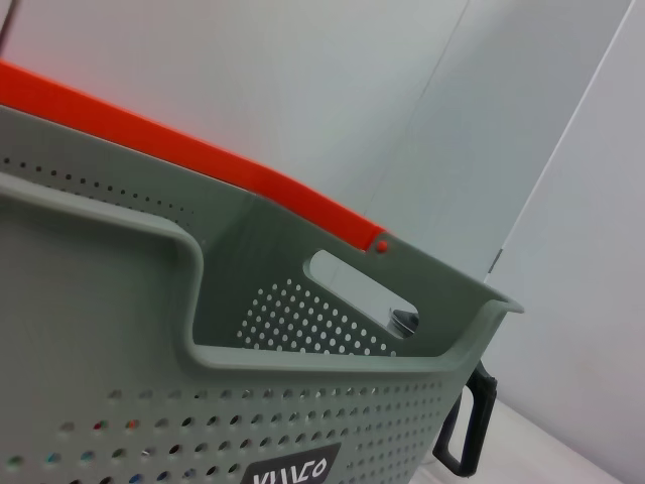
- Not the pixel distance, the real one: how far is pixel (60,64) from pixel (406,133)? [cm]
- Just about 37.2 centimetres.
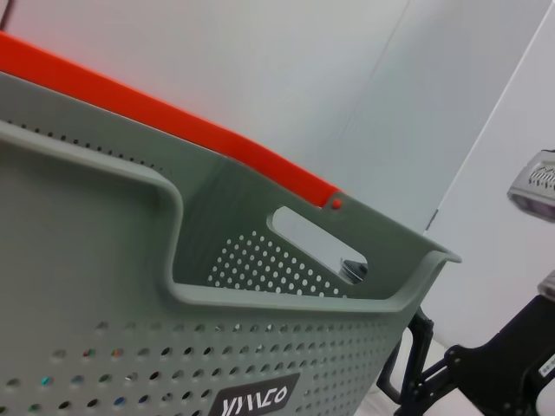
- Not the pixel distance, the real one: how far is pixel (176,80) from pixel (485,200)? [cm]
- Just about 64.2 centimetres.
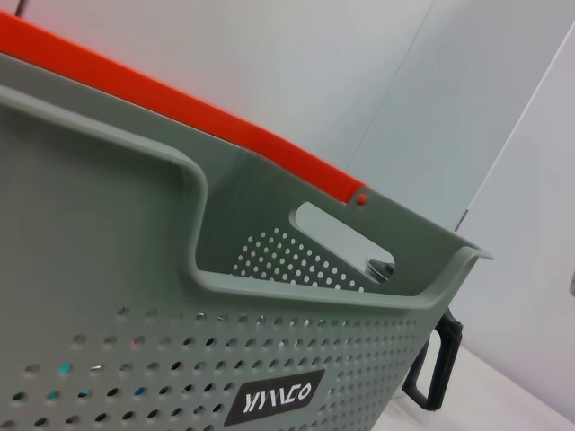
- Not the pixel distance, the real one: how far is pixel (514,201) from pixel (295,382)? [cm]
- Just about 76.1 centimetres.
